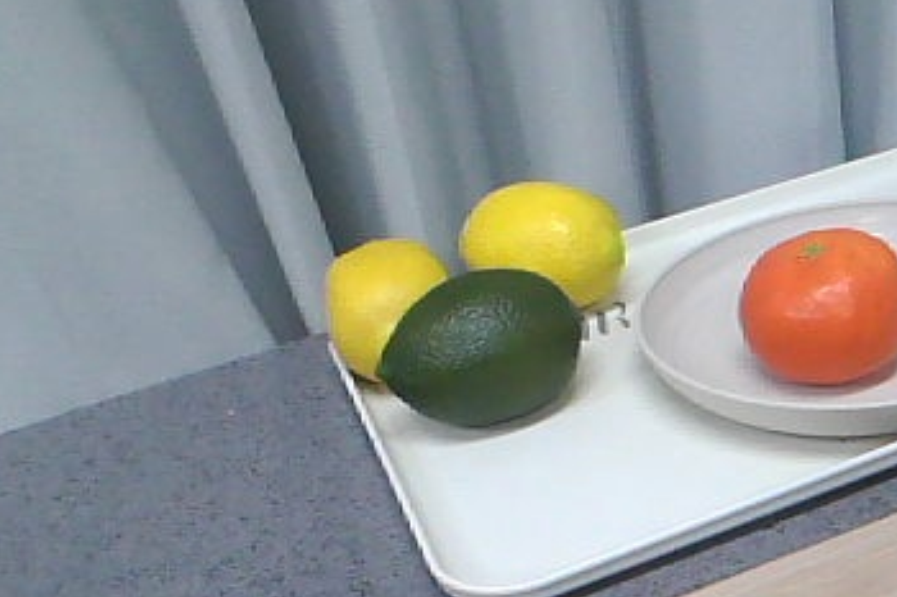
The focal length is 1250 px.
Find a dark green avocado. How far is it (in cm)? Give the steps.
Pixel: (483, 347)
Edges: (423, 416), (554, 286)
Span in pixels = √((554 - 423)² + (416 - 286)²) = 185 px
Actual span ≈ 7.7 cm
Depth = focal length × actual span / span in pixels = 1250 × 7.7 / 185 = 52.0 cm
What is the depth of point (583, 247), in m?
0.593
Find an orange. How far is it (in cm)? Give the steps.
Pixel: (826, 306)
Edges: (827, 229), (827, 385)
Span in pixels = 385 - 229 = 156 px
Actual span ≈ 6.4 cm
Depth = focal length × actual span / span in pixels = 1250 × 6.4 / 156 = 51.3 cm
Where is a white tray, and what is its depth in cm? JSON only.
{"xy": [585, 465], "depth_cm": 51.0}
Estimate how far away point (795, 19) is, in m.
0.704
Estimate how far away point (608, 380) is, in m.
0.566
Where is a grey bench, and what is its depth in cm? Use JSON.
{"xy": [73, 557], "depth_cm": 51.4}
